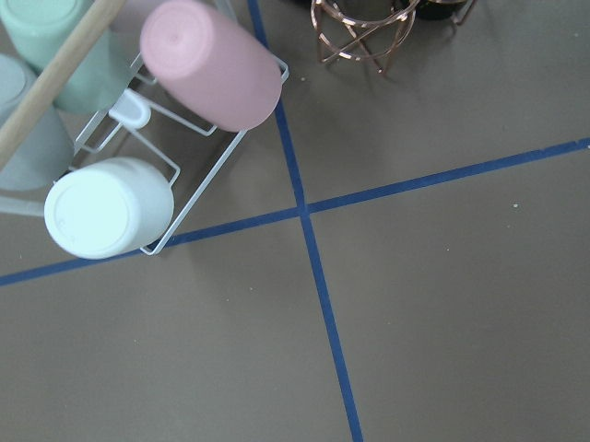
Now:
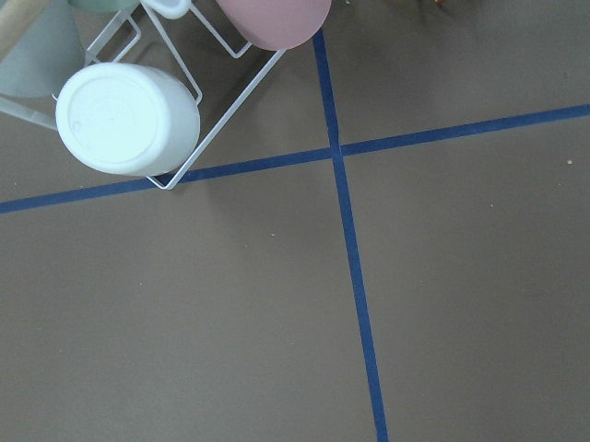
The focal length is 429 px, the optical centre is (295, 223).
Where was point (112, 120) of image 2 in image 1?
[90, 215]
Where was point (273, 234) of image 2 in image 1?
[251, 288]
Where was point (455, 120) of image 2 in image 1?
[408, 175]
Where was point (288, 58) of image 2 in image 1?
[252, 132]
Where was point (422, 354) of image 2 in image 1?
[396, 391]
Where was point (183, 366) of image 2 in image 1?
[177, 416]
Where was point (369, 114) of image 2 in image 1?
[329, 175]
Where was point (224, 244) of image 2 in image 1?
[207, 300]
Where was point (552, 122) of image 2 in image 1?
[496, 171]
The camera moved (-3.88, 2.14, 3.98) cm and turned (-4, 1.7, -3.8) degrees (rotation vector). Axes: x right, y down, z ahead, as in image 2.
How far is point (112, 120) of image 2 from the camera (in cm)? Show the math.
Same point in image 1: (90, 215)
Lens distortion: small
Corrected for the turn = (90, 215) rotated by (4, -1.7, 3.8) degrees = (75, 170)
Parallax in y = 170 - 120 = 50 px
Pixels from centre = 170 - 223 = -53 px
Depth = (focal length * move down - pixels from centre * move ahead) / parallax = (429 * 2.14 - (-53) * 3.98) / 50 = (918.06 - (-210.94)) / 50 = 1129 / 50 = 22.6 cm
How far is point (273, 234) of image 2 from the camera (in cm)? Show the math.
Same point in image 1: (251, 288)
Lens distortion: small
Corrected for the turn = (251, 288) rotated by (4, -1.7, 3.8) degrees = (235, 254)
Parallax in x = 235 - 273 = -38 px
Pixels from centre = 235 - 295 = -60 px
Depth = (focal length * move right - pixels from centre * move ahead) / parallax = (429 * (-3.88) - (-60) * 3.98) / (-38) = (-1664.52 - (-238.8)) / (-38) = -1425.72 / (-38) = 37.5 cm
